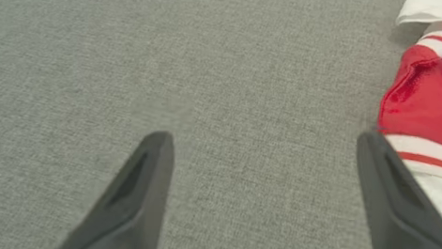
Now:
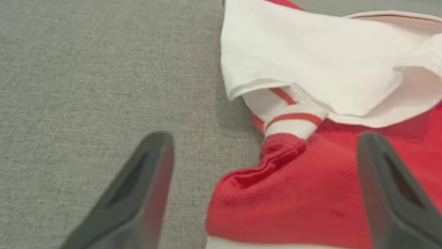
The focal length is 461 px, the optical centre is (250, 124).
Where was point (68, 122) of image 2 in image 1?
[357, 67]
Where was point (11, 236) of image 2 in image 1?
[330, 142]
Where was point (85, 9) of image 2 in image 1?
out of view
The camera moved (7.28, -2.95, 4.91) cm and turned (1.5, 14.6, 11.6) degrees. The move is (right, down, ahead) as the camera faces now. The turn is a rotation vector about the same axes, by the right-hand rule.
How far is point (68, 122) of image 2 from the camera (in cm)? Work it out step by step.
In image 1: (357, 67)
Lens distortion: small
Without the rotation = (357, 67) rotated by (-1.5, -14.6, -11.6) degrees = (226, 72)
Disparity in x = 226 − 68 = 158 px
Pixels from centre = 226 − 250 = -24 px
Depth = (focal length × move right − pixels from centre × move ahead) / disparity = (461 × 7.28 − (-24) × 4.91) / 158 = (3356.08 − (-117.84)) / 158 = 3473.92 / 158 = 22.0 cm
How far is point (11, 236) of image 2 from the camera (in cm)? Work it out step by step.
In image 1: (330, 142)
Lens distortion: small
Without the rotation = (330, 142) rotated by (-1.5, -14.6, -11.6) degrees = (216, 149)
Disparity in x = 216 − 11 = 205 px
Pixels from centre = 216 − 250 = -34 px
Depth = (focal length × move right − pixels from centre × move ahead) / disparity = (461 × 7.28 − (-34) × 4.91) / 205 = (3356.08 − (-166.94)) / 205 = 3523.02 / 205 = 17.2 cm
